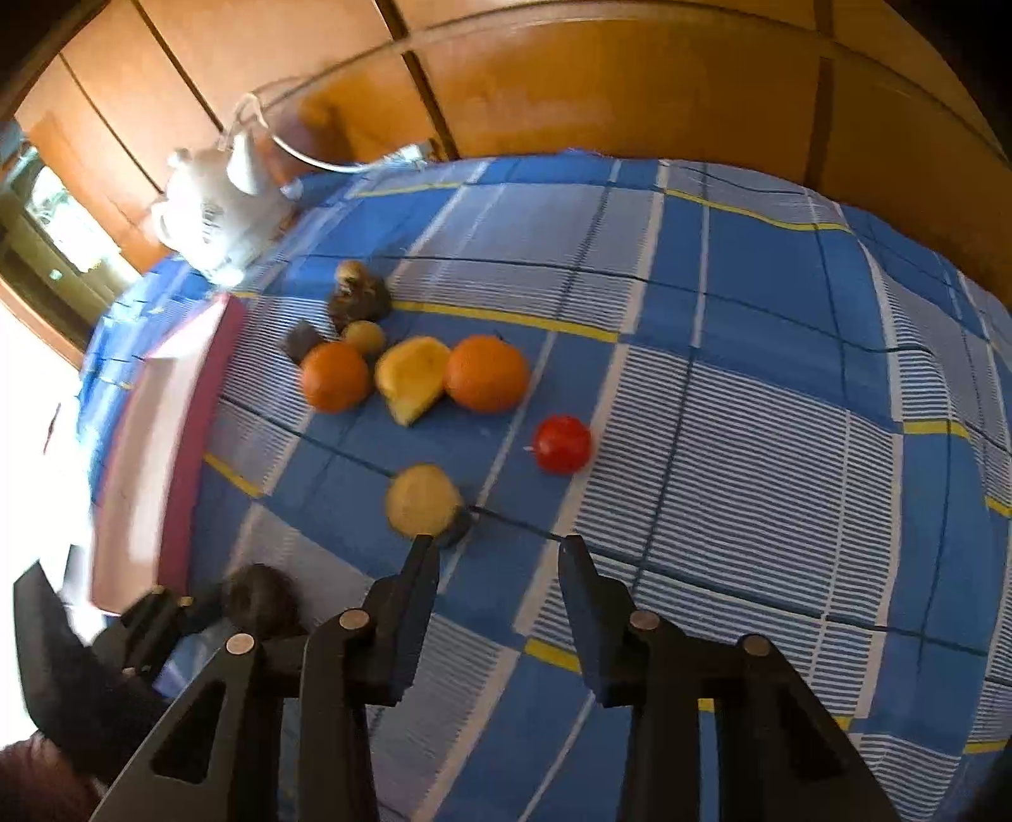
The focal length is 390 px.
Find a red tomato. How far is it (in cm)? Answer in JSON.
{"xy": [561, 444], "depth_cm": 15.6}
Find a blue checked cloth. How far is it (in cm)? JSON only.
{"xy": [759, 392], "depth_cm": 15.8}
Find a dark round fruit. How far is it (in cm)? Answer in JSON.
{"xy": [261, 598], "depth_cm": 15.4}
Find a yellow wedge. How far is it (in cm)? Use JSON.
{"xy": [413, 378], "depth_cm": 18.4}
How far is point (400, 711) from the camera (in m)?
0.136
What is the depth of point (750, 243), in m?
0.196
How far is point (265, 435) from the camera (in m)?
0.225
